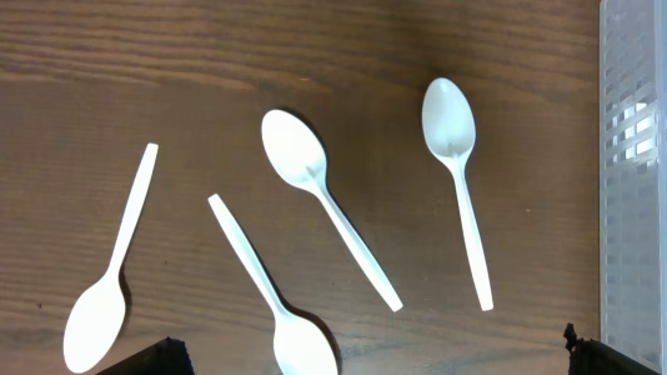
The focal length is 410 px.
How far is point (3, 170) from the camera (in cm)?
31.0
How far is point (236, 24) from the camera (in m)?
0.318
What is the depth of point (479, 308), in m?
0.292
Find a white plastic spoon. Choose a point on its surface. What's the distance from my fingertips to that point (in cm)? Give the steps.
Where the fingertips would meet: at (372, 362), depth ~ 9.5 cm
White plastic spoon: at (449, 123), depth ~ 29.4 cm
Forward = object depth - fingertip depth = 29.4 - 9.5 = 19.9 cm
Right of the fingertips ~ 5.4 cm
Down from the fingertips ~ -10.3 cm
Distance = sqrt(forward**2 + right**2 + down**2) = sqrt(19.9**2 + 5.4**2 + (-10.3)**2) = 23.0 cm
